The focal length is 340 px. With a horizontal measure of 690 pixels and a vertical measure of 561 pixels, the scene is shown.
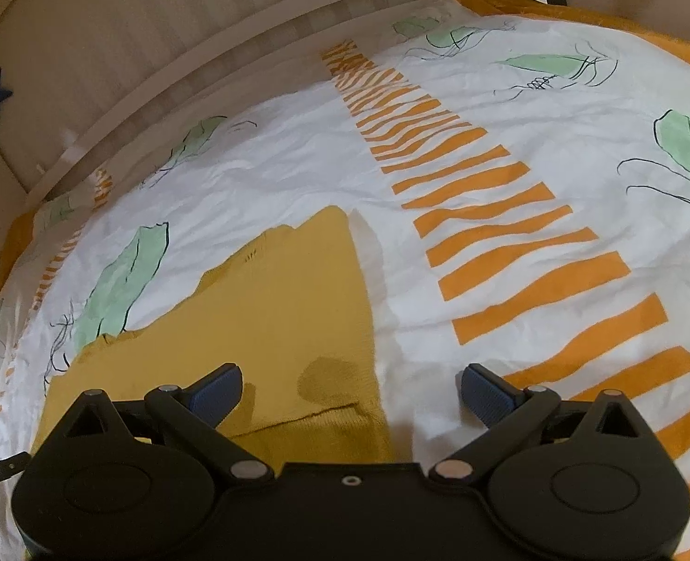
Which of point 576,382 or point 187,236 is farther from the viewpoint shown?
point 187,236

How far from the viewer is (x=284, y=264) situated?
0.231 m

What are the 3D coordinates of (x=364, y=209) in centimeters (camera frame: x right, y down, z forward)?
(1.4, -5.1, 24.7)

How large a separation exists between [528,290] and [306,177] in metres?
0.239

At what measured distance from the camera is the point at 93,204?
876mm

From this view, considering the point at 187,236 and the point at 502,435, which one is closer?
the point at 502,435

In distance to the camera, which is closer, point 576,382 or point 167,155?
point 576,382

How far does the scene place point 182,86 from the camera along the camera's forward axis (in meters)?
0.856

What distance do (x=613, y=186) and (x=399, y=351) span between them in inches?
6.58

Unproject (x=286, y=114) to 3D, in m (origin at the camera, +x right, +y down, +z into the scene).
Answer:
(-0.100, -0.283, 0.541)

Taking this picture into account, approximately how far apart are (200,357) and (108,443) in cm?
16.0

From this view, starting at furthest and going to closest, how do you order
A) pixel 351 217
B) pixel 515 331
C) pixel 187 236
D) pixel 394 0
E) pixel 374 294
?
pixel 394 0 > pixel 187 236 > pixel 351 217 > pixel 374 294 > pixel 515 331

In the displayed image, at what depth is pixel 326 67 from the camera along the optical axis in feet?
2.355

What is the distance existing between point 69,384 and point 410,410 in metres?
0.367

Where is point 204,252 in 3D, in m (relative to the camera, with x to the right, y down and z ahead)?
(-0.133, -0.027, 0.312)

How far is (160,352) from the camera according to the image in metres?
0.232

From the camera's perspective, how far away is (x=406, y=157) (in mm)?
279

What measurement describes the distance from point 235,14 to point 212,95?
26.0 centimetres

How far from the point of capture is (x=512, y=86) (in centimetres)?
29.6

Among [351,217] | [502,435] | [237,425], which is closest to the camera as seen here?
[502,435]

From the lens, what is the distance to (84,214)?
0.838m

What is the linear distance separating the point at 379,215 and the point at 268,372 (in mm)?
127

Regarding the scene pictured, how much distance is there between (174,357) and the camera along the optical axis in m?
0.220
